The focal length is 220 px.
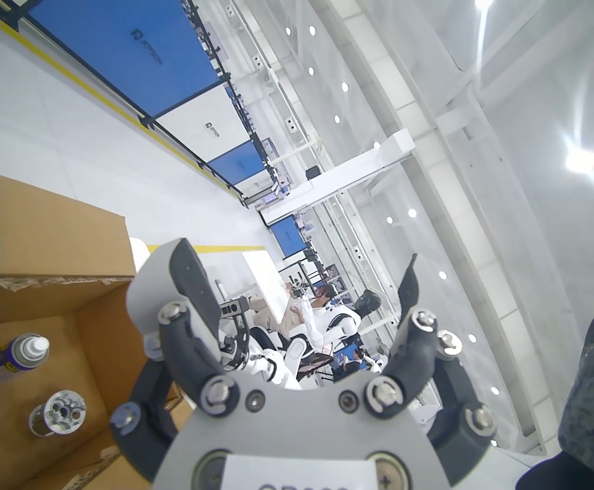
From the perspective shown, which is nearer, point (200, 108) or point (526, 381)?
point (200, 108)

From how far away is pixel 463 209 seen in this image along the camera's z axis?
453.7 cm

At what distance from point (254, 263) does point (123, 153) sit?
1.555 metres

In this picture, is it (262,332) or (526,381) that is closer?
(262,332)

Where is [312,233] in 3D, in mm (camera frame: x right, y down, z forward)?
(357, -394, 7718)

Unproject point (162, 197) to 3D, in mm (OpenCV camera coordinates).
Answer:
(-1430, -480, 2210)

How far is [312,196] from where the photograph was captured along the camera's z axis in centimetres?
583.4

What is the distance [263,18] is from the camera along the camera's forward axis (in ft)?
19.341

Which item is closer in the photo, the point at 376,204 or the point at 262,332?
the point at 262,332

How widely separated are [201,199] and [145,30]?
6.221 ft

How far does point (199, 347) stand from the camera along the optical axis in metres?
0.072

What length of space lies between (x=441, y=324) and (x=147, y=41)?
2.736 m

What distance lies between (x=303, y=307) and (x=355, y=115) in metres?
5.719

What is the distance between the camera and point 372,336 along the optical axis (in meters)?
6.733

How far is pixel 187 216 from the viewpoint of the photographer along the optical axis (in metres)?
2.558

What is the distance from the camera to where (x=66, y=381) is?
329 mm

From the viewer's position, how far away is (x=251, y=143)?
3.766m

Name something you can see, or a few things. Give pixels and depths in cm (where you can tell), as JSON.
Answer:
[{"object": "box", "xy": [60, 233], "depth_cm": 28.3}, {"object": "spray can", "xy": [24, 352]}]
